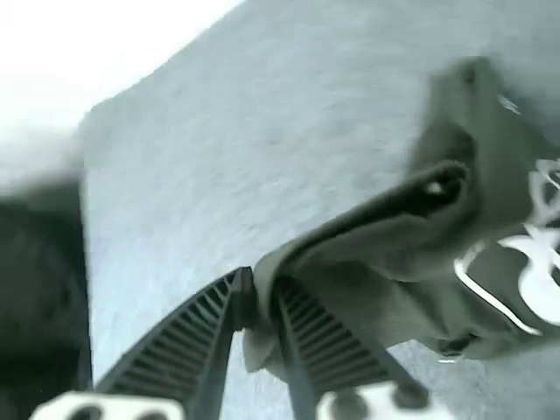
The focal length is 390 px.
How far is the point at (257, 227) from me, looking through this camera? 0.401 meters.
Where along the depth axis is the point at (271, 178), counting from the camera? 0.403 meters.
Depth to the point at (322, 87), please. 0.389 meters.
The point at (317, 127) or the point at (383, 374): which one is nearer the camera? The point at (383, 374).
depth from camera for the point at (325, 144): 0.376 meters.
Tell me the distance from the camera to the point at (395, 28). 0.359 meters.
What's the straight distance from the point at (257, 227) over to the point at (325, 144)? 0.106 meters.
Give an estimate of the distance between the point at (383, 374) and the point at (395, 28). 0.350 meters.
